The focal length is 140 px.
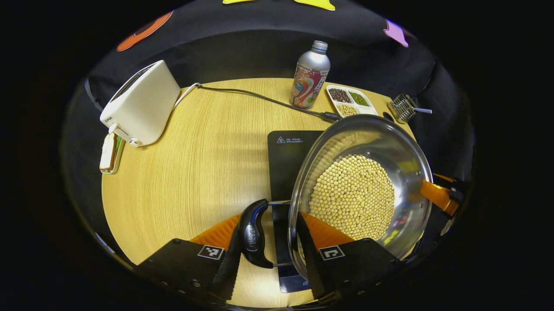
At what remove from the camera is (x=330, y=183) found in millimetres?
177

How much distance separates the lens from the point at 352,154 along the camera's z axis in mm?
194

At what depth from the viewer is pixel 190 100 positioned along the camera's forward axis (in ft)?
0.863

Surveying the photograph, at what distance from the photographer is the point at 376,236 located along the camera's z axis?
0.139m

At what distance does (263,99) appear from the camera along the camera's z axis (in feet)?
0.925

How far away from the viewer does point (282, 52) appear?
10.40 inches

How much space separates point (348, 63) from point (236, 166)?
48.8 cm

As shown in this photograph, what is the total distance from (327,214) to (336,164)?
0.081m

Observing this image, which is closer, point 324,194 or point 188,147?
point 324,194

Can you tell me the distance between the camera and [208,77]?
309mm

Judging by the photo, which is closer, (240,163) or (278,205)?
(278,205)

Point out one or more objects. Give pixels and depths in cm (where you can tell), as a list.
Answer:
- pot [402,160]
- light wood-grain table [194,163]: 20.6 cm
- toaster [140,103]

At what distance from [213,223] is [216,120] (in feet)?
0.697

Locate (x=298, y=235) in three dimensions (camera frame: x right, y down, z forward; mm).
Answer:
(21, 81, 108)

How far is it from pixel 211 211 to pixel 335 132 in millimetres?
211

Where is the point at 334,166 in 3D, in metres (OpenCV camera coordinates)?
(0.084, 0.014, 0.189)

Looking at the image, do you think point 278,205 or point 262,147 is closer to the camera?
point 278,205

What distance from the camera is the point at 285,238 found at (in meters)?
0.155
